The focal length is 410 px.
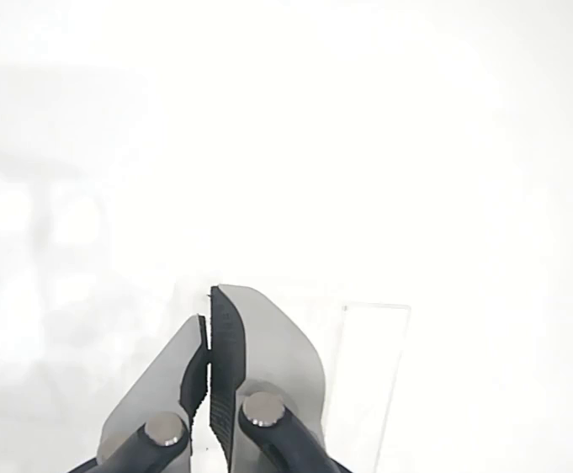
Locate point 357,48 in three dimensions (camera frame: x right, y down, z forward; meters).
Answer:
(0.032, -0.088, 0.216)

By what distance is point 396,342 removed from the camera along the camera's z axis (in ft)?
0.766

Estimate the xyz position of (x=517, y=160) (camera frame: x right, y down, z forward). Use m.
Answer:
(0.129, -0.041, 0.260)

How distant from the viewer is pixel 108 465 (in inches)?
2.56

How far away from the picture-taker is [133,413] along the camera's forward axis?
7.9cm

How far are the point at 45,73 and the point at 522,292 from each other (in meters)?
0.282

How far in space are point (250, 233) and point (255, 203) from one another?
1.5 centimetres

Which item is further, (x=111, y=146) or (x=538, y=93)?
(x=538, y=93)

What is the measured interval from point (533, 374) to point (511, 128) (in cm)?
15.4

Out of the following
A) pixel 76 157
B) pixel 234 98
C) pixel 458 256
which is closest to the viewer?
pixel 76 157

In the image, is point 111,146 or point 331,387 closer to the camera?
point 111,146

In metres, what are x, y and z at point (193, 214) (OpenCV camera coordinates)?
(-0.045, -0.008, 0.186)

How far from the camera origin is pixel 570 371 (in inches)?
11.45

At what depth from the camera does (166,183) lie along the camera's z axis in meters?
0.181

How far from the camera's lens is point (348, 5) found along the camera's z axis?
0.214m

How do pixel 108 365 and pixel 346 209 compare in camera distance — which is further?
pixel 346 209

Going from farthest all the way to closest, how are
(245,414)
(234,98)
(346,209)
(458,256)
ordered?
(458,256)
(346,209)
(234,98)
(245,414)

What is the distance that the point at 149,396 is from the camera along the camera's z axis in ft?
0.274

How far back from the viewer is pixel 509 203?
0.260 meters

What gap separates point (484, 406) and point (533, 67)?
20.3cm

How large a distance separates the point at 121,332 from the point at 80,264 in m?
0.036

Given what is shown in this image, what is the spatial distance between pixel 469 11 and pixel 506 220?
0.116 m

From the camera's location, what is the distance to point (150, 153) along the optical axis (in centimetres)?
17.8
